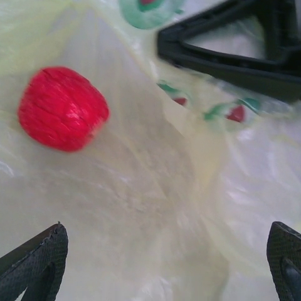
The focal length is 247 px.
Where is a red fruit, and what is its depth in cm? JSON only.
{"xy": [61, 108], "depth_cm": 18.2}
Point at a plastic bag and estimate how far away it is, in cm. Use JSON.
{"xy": [152, 207], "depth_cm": 24.3}
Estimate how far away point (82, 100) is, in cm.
18.8
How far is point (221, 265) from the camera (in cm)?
25.3
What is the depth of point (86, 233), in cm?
20.0
